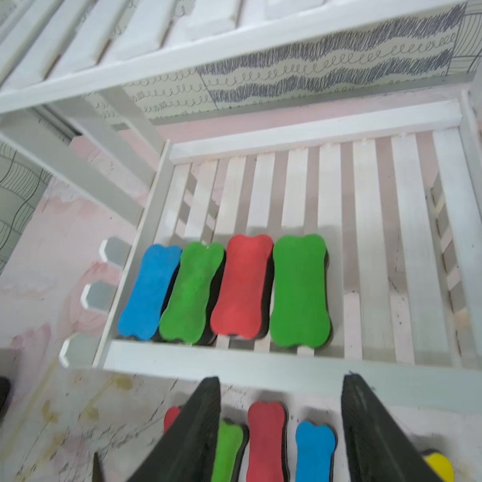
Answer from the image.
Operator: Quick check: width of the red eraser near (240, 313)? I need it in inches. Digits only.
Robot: 1.4
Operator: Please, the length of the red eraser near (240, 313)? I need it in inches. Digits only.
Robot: 2.6
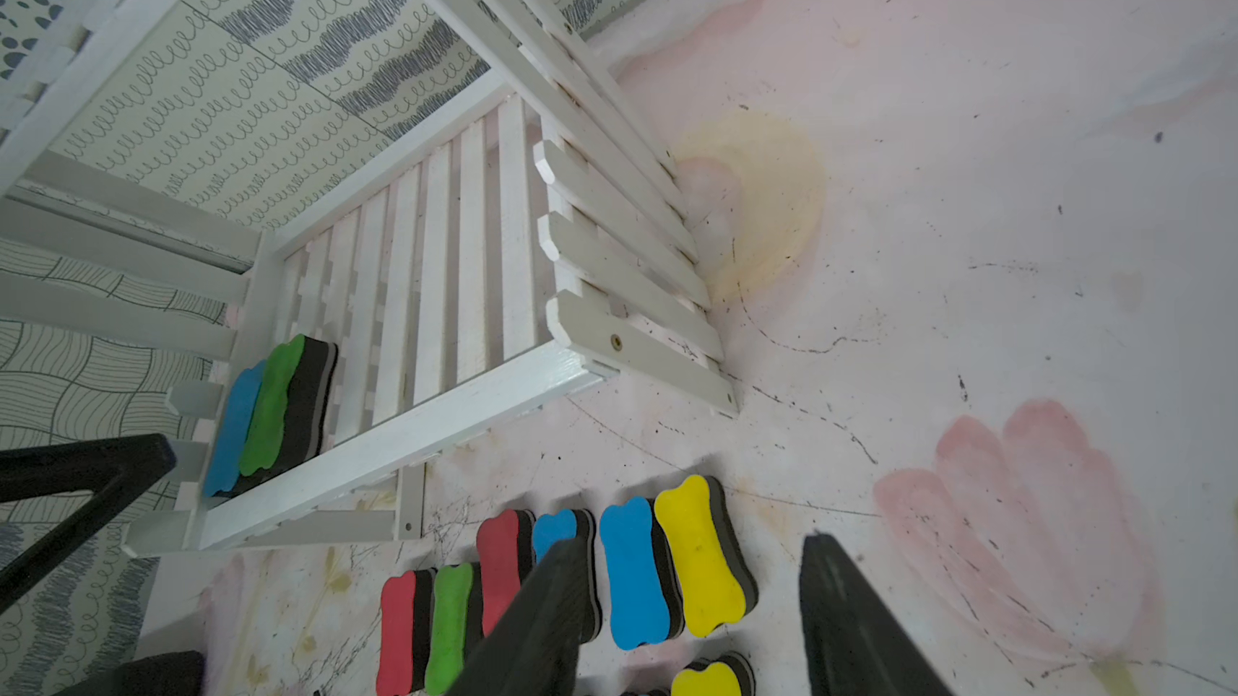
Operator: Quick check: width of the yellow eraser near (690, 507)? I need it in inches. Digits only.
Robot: 1.4
